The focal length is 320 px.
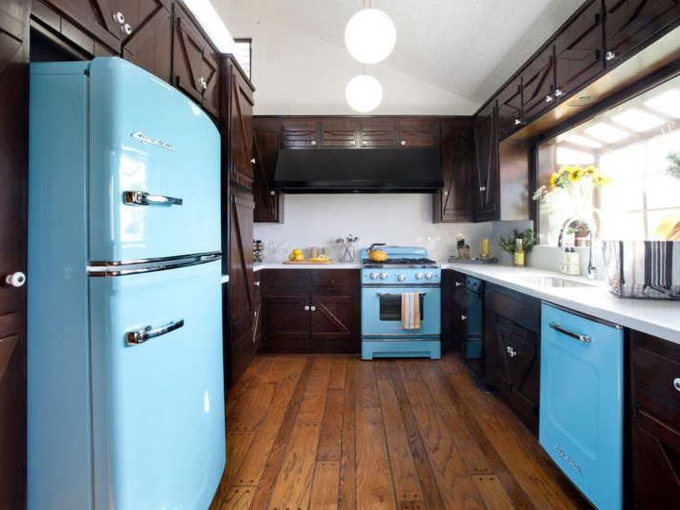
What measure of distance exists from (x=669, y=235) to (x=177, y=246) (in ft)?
6.62

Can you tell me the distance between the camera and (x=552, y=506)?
1367mm

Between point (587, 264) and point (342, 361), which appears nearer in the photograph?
point (587, 264)

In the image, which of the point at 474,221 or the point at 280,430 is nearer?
the point at 280,430

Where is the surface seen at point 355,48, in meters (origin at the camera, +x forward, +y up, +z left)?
(1.95, 1.24, -0.10)

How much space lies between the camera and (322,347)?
3.32 meters

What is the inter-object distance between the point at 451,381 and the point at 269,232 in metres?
2.52

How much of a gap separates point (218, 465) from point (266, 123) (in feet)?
10.6

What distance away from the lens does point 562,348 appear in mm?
1436

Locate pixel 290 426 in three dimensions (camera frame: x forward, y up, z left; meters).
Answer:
(2.04, -1.07, 0.31)

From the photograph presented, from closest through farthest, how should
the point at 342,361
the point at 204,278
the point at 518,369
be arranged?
1. the point at 204,278
2. the point at 518,369
3. the point at 342,361

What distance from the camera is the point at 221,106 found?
2291 mm

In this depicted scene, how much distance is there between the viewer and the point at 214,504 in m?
1.43

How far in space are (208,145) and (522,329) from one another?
6.17ft

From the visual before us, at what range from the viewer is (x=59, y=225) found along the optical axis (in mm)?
906

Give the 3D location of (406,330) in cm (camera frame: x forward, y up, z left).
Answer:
(315, -74, -66)

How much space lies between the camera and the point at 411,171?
3.39 metres

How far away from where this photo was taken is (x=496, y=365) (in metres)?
2.24

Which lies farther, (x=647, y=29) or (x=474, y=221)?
(x=474, y=221)

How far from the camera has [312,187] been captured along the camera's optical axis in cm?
344

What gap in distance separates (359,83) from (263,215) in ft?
5.64

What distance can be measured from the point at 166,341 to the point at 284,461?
107 centimetres

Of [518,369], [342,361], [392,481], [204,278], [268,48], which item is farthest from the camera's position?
[268,48]
